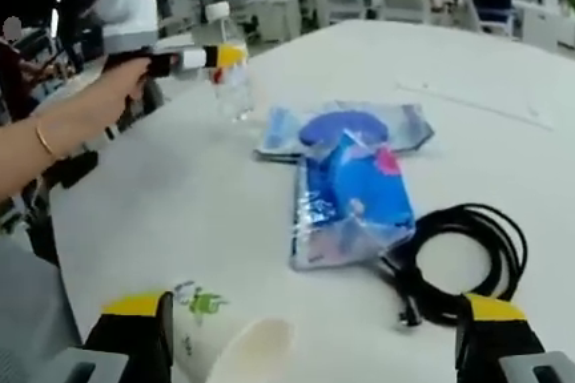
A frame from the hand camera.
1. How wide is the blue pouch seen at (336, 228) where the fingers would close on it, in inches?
4.1 in
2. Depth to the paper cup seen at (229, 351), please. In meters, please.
0.120 m
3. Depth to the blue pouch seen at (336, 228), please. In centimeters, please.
19.8 cm
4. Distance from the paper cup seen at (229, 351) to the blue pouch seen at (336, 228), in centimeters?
11.2 cm
